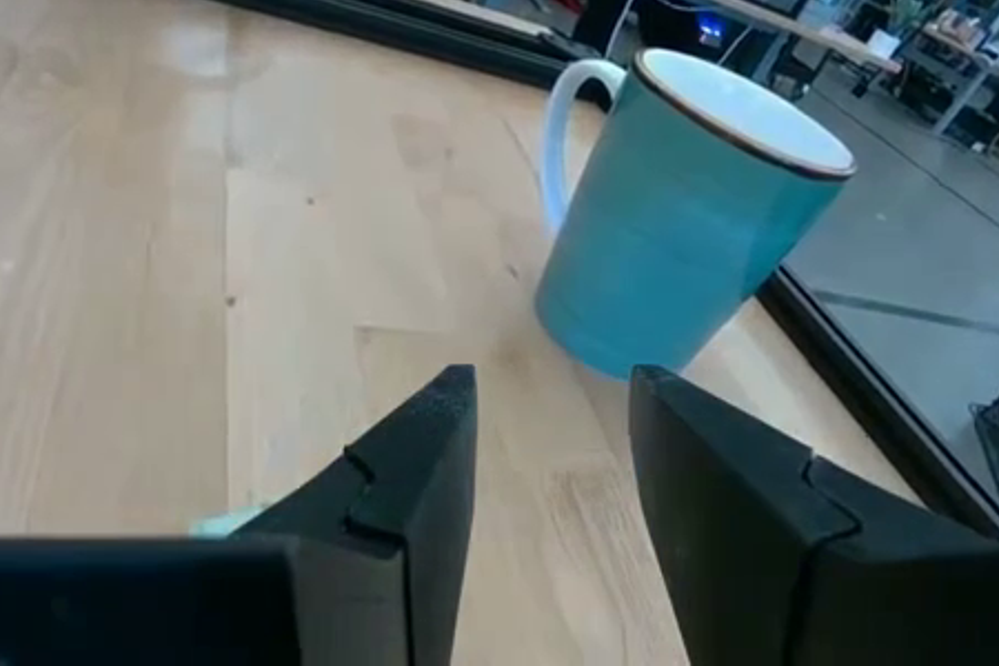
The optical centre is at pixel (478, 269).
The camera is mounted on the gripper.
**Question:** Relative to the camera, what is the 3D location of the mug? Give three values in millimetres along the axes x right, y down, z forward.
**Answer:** (81, -33, 250)

